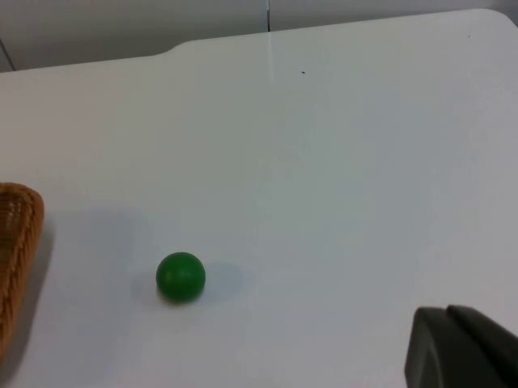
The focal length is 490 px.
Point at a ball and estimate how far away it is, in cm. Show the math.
Position in the image: (180, 276)
Endpoints: (181, 252), (181, 303)
Apparent size = 303 - 252 = 51 px
True size ≈ 4.4 cm
Depth = focal length * true size / apparent size = 490 * 4.4 / 51 = 42.3 cm
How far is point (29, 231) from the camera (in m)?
0.45
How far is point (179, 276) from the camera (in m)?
0.42
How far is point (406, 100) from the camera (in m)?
0.61
